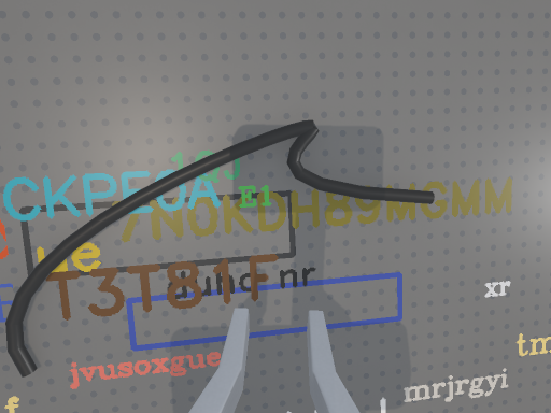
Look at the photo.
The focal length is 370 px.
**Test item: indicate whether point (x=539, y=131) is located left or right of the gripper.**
right

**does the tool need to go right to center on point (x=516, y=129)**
yes

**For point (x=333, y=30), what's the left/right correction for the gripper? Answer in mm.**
24 millimetres to the right

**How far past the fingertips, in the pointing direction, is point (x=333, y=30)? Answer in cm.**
10.9 centimetres

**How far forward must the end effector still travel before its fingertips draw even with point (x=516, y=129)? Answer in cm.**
10.5 centimetres

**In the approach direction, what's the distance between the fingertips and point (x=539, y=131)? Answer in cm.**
10.7 centimetres

